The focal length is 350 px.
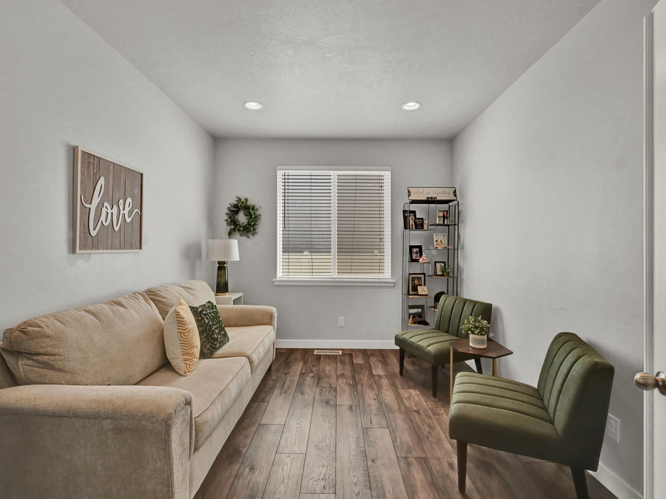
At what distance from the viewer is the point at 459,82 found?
276 centimetres

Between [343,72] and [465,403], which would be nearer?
[465,403]

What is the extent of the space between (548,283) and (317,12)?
2.18 metres

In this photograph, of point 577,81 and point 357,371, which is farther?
point 357,371

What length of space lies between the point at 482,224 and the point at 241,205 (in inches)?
105

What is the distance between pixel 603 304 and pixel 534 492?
1025mm

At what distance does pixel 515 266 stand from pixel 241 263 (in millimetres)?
2943

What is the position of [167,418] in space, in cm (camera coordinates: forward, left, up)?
(128, 61, -62)

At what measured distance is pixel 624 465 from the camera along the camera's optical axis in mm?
1733

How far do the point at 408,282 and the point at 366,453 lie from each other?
6.97 feet

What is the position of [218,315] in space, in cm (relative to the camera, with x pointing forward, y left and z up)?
(281, 92, -53)

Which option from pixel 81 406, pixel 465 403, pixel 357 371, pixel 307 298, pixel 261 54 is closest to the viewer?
pixel 81 406

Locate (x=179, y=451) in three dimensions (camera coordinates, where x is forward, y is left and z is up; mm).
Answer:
(1342, 590, -778)

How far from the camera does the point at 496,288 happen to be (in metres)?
3.09

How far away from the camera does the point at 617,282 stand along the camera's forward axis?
1.75 meters

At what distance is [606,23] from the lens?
1798 millimetres

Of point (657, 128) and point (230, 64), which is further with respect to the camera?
point (230, 64)

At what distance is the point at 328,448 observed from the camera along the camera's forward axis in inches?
85.6

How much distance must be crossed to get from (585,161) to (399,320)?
106 inches

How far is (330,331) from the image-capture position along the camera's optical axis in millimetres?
4246

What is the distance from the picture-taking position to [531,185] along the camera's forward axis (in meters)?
2.52

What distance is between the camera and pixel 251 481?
187cm

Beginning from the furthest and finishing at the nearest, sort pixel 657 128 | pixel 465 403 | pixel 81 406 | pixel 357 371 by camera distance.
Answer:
pixel 357 371 → pixel 465 403 → pixel 81 406 → pixel 657 128
